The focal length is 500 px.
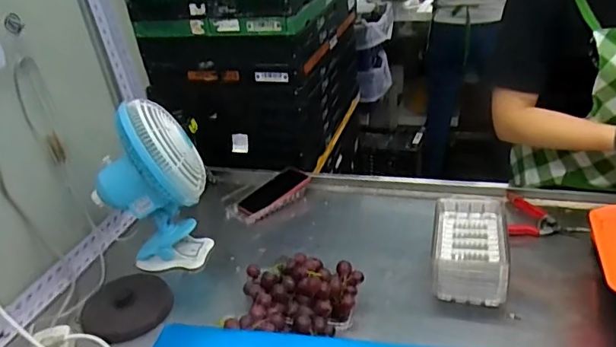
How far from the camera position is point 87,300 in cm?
88.7

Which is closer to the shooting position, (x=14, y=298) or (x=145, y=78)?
(x=14, y=298)

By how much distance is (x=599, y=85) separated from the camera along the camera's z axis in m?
0.872

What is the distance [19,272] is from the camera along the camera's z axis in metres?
0.875

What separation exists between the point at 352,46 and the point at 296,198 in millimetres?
575

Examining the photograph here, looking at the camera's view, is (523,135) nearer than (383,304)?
No

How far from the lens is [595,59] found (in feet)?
2.843

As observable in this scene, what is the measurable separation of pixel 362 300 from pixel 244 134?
1.717ft

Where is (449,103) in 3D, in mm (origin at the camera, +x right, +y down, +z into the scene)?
(664, -328, 2362)

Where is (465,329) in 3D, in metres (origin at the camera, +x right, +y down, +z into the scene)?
(0.237, 0.235, 0.759)

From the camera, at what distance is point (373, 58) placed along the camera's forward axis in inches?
81.38

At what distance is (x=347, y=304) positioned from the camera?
2.564 ft

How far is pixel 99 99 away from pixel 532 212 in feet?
2.906

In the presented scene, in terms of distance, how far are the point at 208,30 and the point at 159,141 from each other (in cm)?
38.0

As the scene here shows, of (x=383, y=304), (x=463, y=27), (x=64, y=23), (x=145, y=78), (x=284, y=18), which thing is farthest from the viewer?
(x=463, y=27)

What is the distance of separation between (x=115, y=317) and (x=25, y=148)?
331mm

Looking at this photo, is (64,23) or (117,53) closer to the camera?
(64,23)

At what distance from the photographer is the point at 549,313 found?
0.765 metres

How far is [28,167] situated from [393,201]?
2.330 feet

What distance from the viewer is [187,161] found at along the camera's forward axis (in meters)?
0.835

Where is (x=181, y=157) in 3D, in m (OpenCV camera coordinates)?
(-0.208, -0.027, 0.823)

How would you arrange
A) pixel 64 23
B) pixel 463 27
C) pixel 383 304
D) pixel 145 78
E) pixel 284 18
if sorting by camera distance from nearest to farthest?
pixel 383 304 → pixel 64 23 → pixel 284 18 → pixel 145 78 → pixel 463 27

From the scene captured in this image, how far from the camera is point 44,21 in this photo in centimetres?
86.2
